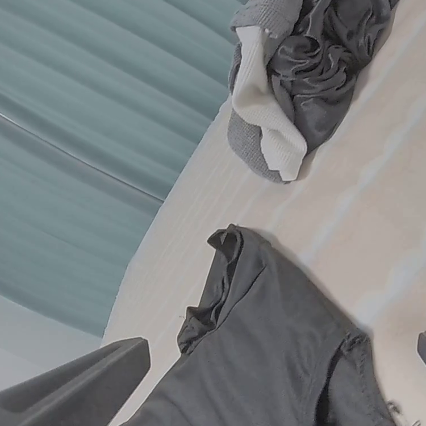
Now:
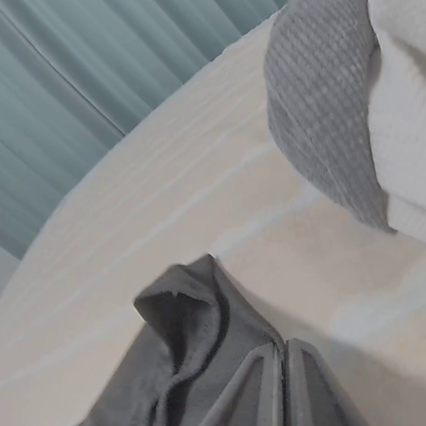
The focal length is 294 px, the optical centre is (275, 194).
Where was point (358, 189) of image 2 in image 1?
[269, 172]
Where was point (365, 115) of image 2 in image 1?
[260, 149]
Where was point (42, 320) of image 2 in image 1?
[150, 324]
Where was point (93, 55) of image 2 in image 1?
[114, 143]
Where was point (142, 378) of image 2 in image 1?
[218, 274]
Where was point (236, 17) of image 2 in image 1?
[217, 75]
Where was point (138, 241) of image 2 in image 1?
[202, 242]
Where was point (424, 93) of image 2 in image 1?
[271, 137]
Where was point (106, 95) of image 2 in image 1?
[134, 171]
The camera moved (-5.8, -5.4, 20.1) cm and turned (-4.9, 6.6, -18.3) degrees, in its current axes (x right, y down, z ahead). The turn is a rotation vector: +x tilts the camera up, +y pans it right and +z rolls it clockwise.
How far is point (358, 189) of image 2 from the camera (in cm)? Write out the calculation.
In image 1: (269, 172)
Lens distortion: small
With the camera's turn undone = (269, 172) rotated by (4.9, -6.6, 18.3) degrees = (247, 140)
Shift in x = 247 - 358 = -111 px
Pixels from centre = 247 - 275 = -28 px
Depth = (focal length * move right - pixels from centre * move ahead) / shift = (294 * (-5.8) - (-28) * 20.1) / (-111) = (-1705.2 - (-562.8)) / (-111) = -1142.4 / (-111) = 10.3 cm
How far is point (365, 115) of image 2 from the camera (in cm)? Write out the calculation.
In image 1: (260, 149)
Lens distortion: small
With the camera's turn undone = (260, 149) rotated by (4.9, -6.6, 18.3) degrees = (245, 115)
Shift in x = 245 - 365 = -120 px
Pixels from centre = 245 - 275 = -30 px
Depth = (focal length * move right - pixels from centre * move ahead) / shift = (294 * (-5.8) - (-30) * 20.1) / (-120) = (-1705.2 - (-603)) / (-120) = -1102.2 / (-120) = 9.2 cm
